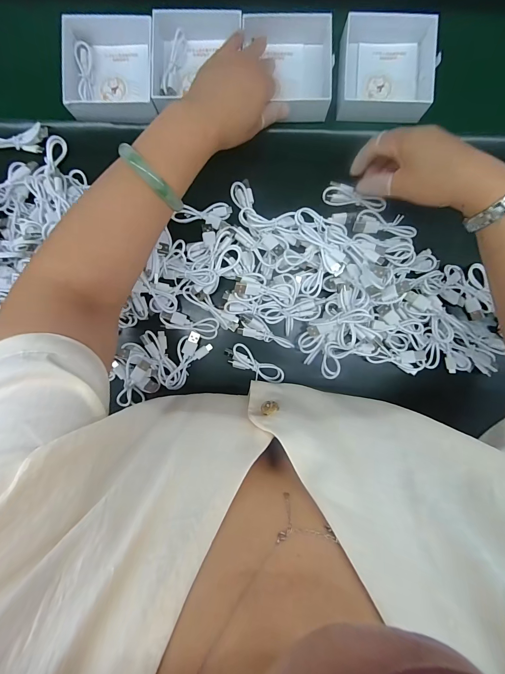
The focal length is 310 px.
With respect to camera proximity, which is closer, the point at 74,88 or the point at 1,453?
the point at 1,453

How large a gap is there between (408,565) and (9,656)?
0.577 feet

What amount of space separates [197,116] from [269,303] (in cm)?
19.3

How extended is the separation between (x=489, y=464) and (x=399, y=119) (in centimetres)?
38.0

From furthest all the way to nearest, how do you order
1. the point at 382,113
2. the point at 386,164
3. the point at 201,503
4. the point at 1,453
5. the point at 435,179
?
the point at 382,113
the point at 386,164
the point at 435,179
the point at 201,503
the point at 1,453

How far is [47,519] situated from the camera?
0.465 ft

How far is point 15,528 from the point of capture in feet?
0.43

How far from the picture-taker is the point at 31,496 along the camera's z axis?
14.1cm

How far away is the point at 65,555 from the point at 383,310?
33.0cm

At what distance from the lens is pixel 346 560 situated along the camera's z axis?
160 mm

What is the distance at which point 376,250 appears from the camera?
348 mm

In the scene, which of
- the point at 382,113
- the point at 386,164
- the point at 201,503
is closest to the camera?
the point at 201,503

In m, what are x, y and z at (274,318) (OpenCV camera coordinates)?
(0.026, -0.022, 0.362)

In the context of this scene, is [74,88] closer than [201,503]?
No

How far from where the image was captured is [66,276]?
23.2 centimetres

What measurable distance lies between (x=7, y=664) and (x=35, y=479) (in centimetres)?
6.3

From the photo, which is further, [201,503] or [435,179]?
[435,179]

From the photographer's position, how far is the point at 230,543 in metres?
0.16

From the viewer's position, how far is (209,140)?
0.29 metres

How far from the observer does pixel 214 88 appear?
0.28 meters

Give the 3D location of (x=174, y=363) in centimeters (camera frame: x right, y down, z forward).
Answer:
(-9.3, 3.1, 36.9)

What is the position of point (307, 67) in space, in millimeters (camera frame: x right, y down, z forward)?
(67, -331, 380)

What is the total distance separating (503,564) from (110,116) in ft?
1.71
